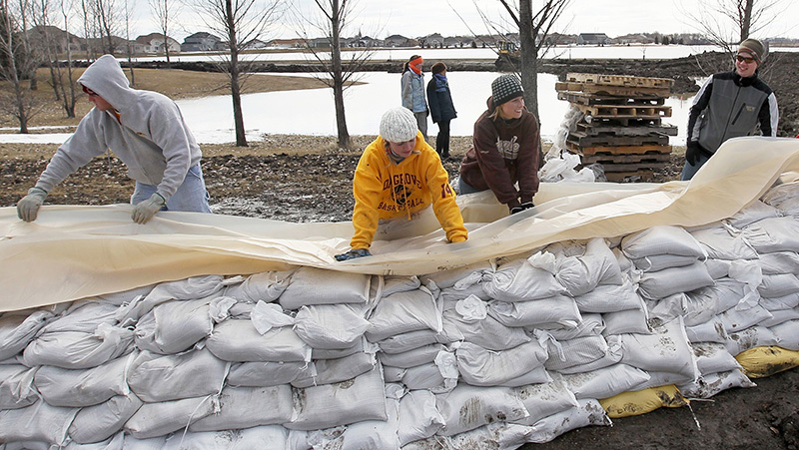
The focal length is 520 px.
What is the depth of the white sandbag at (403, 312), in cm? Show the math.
Endpoints: (365, 333), (441, 321)
True size ≈ 32.5 cm
Apparent size = √((441 − 365)² + (333 − 321)²) = 77 px
Distance from the camera = focal length × true size / apparent size = 520 × 32.5 / 77 = 219.5 cm
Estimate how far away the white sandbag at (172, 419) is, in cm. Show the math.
Endpoints: (124, 425), (220, 410)
True size ≈ 37.3 cm
Apparent size = √((220 − 124)² + (425 − 410)²) = 97 px
Distance from the camera = focal length × true size / apparent size = 520 × 37.3 / 97 = 200.0 cm
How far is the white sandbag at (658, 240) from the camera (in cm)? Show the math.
Endpoints: (621, 246), (701, 245)
True size ≈ 38.1 cm
Apparent size = √((701 − 621)² + (246 − 245)²) = 80 px
Distance from the camera = focal length × true size / apparent size = 520 × 38.1 / 80 = 247.7 cm
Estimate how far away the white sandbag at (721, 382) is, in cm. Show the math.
Endpoints: (681, 393), (747, 376)
True size ≈ 32.2 cm
Apparent size = √((747 − 681)² + (393 − 376)²) = 68 px
Distance from the camera = focal length × true size / apparent size = 520 × 32.2 / 68 = 246.2 cm
